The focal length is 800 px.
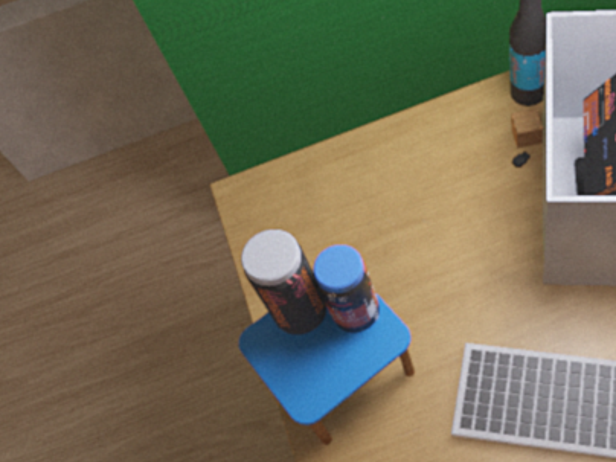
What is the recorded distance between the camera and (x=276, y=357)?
40.02 inches

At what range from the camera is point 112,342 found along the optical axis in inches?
77.75

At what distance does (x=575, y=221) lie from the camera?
37.67 inches

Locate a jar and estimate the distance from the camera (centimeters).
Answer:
[346, 288], 90.8 centimeters

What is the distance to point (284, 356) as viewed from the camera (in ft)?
3.33

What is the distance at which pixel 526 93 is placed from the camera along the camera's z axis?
1248 mm

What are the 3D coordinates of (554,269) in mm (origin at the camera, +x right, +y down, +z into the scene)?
(336, 52, 1066)

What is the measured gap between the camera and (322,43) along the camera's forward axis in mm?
1579

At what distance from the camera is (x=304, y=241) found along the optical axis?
123.7 centimetres

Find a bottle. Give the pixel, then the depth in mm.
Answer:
[528,44], 1158 mm

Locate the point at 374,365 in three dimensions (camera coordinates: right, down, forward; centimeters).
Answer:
(8.1, 16.6, 98.0)

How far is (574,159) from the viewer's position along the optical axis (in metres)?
1.20

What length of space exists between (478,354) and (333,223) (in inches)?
12.51
